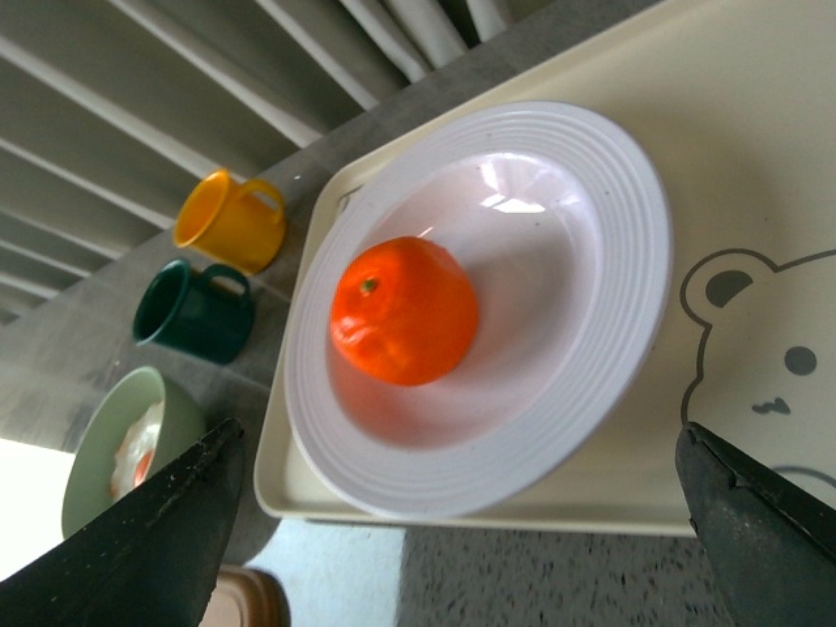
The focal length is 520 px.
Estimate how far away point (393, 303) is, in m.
0.23
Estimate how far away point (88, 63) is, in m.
0.45
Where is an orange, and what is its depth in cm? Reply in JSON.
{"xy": [405, 310], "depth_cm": 23.5}
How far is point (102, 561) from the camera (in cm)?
6.3
